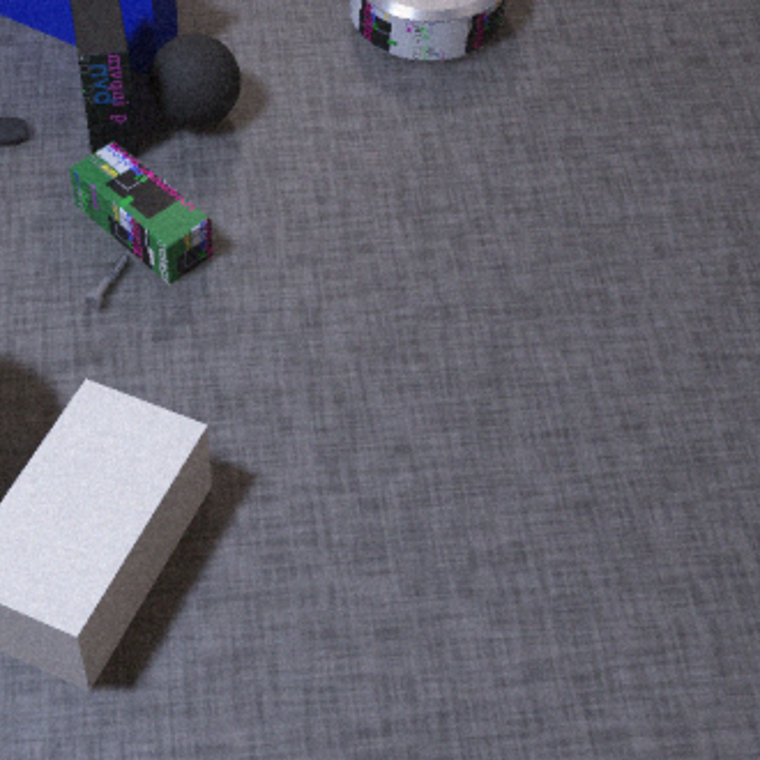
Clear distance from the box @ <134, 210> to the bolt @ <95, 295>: 0.005 meters
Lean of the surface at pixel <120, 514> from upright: 90°
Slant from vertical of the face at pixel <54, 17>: 0°
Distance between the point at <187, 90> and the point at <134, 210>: 0.079 meters
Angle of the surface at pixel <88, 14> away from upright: 90°
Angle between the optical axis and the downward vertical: 38°
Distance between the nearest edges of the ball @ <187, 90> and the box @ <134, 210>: 0.036 meters
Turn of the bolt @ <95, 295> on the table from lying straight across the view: 67°
